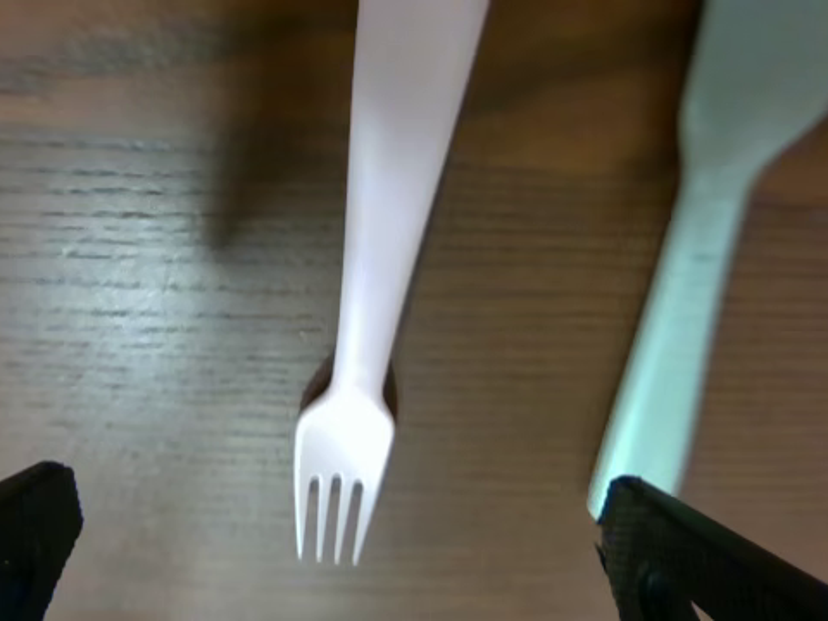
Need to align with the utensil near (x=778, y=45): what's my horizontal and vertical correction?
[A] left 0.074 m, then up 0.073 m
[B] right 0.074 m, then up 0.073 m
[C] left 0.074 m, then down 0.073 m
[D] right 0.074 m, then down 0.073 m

[B] right 0.074 m, then up 0.073 m

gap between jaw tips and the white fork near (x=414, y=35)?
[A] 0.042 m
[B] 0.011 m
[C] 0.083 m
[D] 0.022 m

[C] 0.083 m

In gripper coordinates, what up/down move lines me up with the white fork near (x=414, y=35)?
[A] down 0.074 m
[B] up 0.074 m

[B] up 0.074 m

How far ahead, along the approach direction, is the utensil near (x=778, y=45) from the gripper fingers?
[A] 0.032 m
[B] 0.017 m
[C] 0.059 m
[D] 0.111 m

[A] 0.032 m

